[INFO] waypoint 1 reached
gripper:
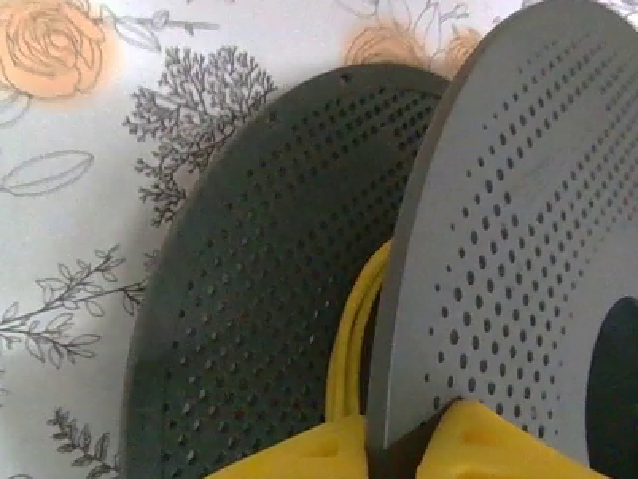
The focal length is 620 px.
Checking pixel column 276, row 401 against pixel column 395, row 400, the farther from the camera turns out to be pixel column 276, row 401.
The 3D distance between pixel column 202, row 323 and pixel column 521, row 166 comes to 8.5 centimeters.
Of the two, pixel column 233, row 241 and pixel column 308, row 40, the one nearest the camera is pixel column 233, row 241.
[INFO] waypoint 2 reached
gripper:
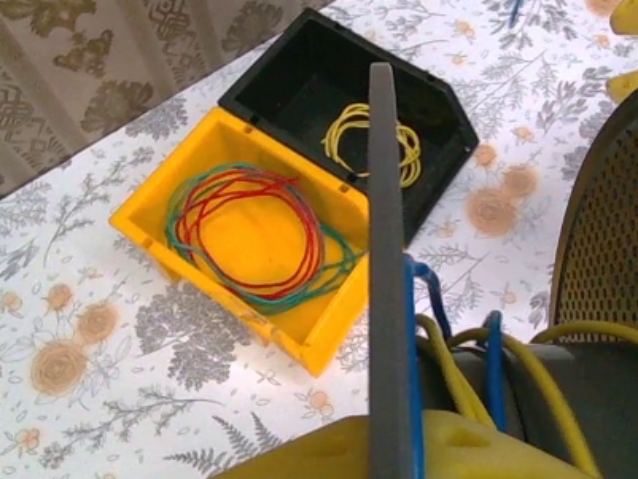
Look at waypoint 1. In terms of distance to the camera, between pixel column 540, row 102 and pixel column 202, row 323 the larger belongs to pixel column 202, row 323.
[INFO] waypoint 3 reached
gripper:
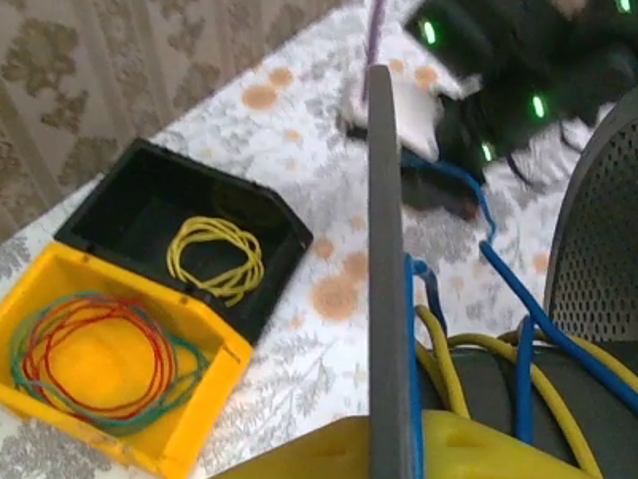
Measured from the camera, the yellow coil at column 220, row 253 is 60.4 centimeters away.
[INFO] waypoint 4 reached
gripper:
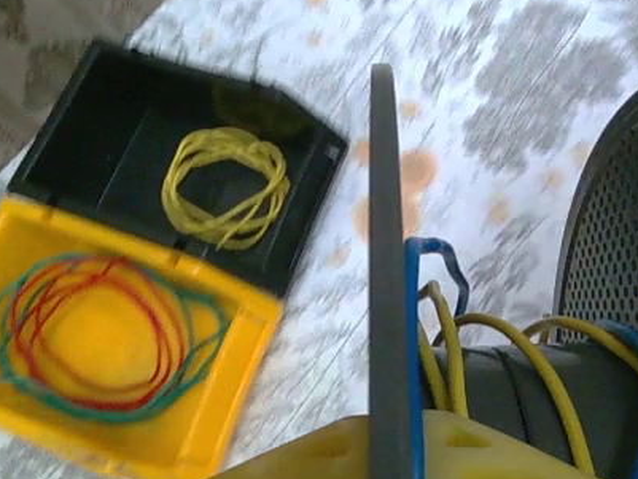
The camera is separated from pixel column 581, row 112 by 43.8 centimeters.
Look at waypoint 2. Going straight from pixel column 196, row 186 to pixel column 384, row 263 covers 43.8 centimeters.
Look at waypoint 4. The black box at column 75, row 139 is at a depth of 43.3 centimeters.
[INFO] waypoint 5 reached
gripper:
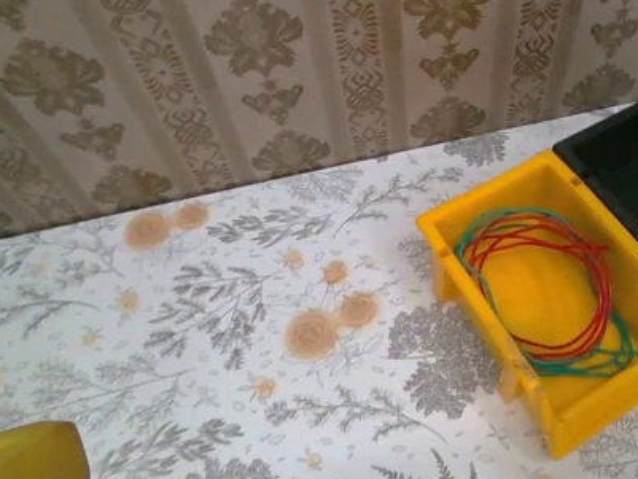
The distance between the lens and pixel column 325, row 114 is 51.2 centimeters.
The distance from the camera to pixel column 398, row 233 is 52.3 centimeters.
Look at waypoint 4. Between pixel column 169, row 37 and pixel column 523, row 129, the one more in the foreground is pixel column 523, row 129.
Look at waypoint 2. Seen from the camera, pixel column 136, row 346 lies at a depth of 49.7 centimeters.
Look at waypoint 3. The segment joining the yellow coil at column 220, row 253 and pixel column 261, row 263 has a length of 4.3 centimeters.
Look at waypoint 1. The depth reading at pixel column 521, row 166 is 11.2 centimeters.
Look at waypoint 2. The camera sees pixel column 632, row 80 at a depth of 29.0 centimeters.
